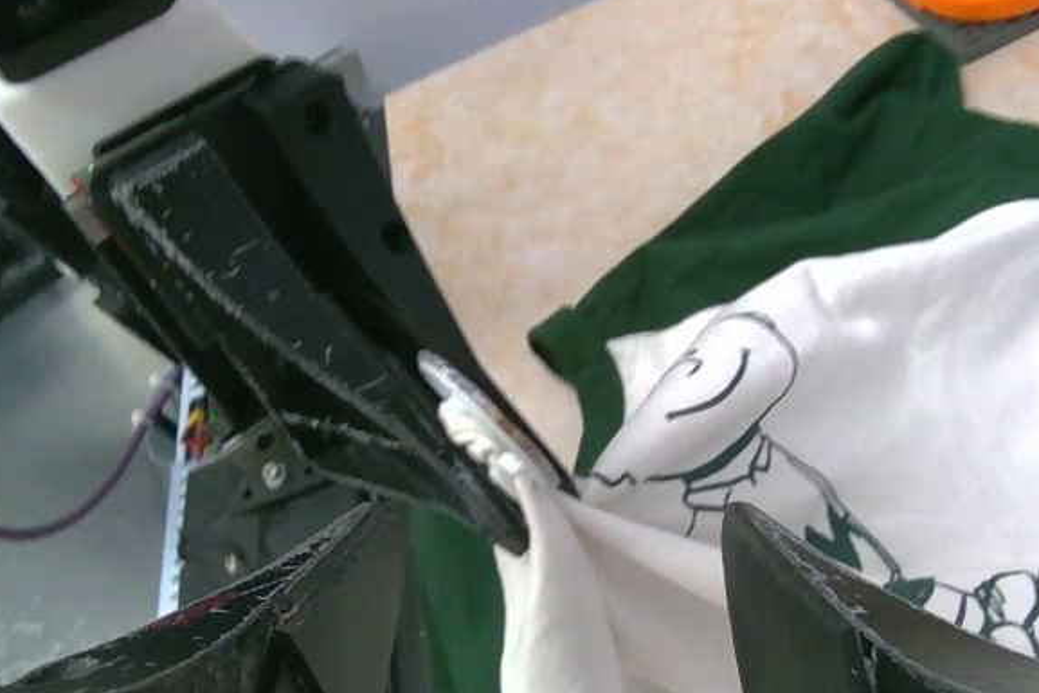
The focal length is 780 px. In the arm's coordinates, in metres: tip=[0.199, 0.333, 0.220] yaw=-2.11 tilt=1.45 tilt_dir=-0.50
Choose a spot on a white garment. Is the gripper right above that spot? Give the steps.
White garment: pixel (978, 404)
Going straight down, the gripper lands at: (658, 654)
Offset right in the image ≈ 0.131 m
Offset up in the image ≈ 0.127 m
Image right, in the arm's axes = (cos(yaw), sin(yaw)) = (cos(-2.11), sin(-2.11)) = (-0.513, -0.858)
Image up, in the arm's axes = (-sin(yaw), cos(yaw)) = (0.858, -0.513)
Move = offset right · image right + offset up · image up = 0.131 · (-0.513, -0.858) + 0.127 · (0.858, -0.513) = (0.042, -0.178) m
New position = tip + move = (0.199, 0.333) + (0.042, -0.178) = (0.241, 0.155) m
Length of the move = √(0.042² + (-0.178)²) = 0.183 m
Lined up (within 0.02 m)? 0.183 ≥ 0.02, so no
